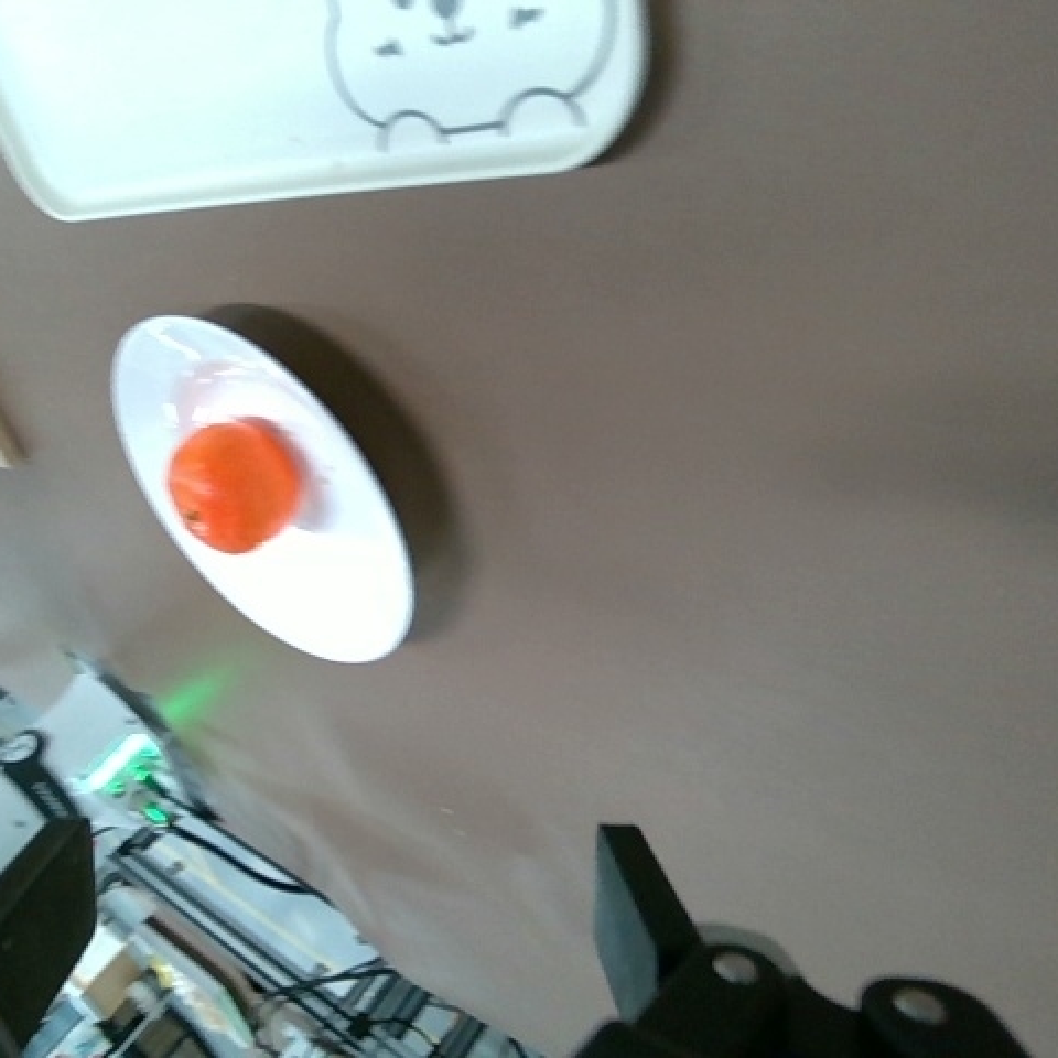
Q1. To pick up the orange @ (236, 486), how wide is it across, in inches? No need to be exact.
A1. About 3 in, judging by the image.

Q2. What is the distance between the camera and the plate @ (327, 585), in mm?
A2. I'd say 505 mm.

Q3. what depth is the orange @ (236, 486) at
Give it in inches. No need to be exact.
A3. It's 18 in away.

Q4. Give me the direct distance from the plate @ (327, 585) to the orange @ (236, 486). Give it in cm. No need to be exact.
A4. Around 9 cm, point to point.

